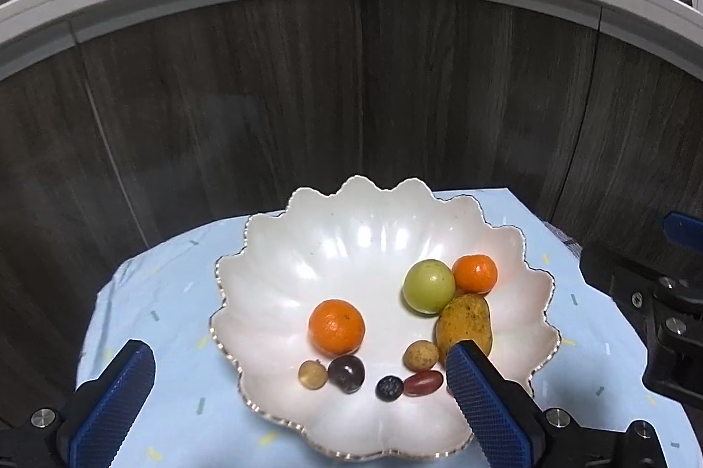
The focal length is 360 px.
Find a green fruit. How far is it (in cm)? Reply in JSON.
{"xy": [428, 288], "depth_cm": 29.0}
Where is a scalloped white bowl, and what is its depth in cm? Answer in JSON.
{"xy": [350, 243], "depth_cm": 36.9}
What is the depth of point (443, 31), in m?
0.417
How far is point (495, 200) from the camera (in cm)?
42.7
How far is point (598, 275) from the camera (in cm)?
10.3
